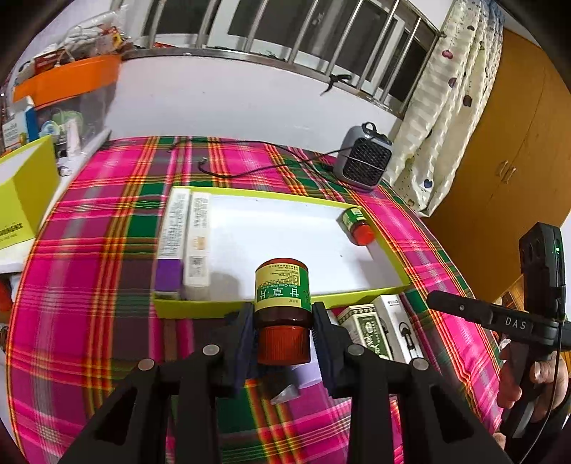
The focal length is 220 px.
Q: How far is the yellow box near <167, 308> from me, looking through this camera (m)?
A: The yellow box near <167, 308> sits about 0.151 metres away.
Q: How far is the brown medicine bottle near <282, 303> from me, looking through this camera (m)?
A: The brown medicine bottle near <282, 303> sits about 0.108 metres away.
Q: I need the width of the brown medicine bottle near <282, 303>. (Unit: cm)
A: Roughly 3.0 centimetres.
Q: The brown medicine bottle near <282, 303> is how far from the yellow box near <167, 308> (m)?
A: Somewhere around 0.102 metres.
